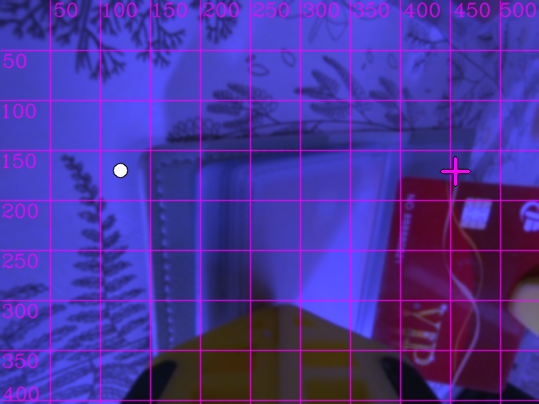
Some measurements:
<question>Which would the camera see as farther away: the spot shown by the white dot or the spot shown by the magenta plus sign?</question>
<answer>The spot shown by the magenta plus sign.</answer>
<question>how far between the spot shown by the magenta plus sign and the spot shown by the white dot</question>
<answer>Approximately 0.144 metres.</answer>
